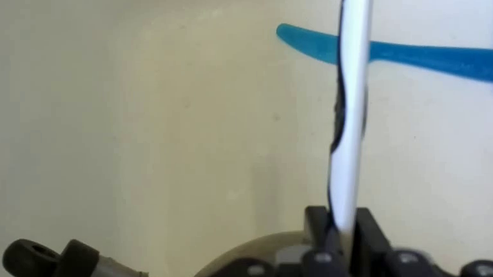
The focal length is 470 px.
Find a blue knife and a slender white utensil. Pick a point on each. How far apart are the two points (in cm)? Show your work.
Blue knife: at (471, 62), depth ≈ 33.2 cm
Slender white utensil: at (357, 0), depth ≈ 13.9 cm
Difference across the image ≈ 12.8 cm
Depth difference = 33.2 - 13.9 = 19.3 cm
Total distance = sqrt(difference across the image^2 + depth difference^2) = sqrt(12.8^2 + 19.3^2) = 23.2 cm
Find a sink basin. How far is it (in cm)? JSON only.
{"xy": [116, 125], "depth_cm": 38.1}
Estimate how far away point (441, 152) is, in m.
0.326
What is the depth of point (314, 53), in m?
0.367
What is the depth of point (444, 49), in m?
0.339
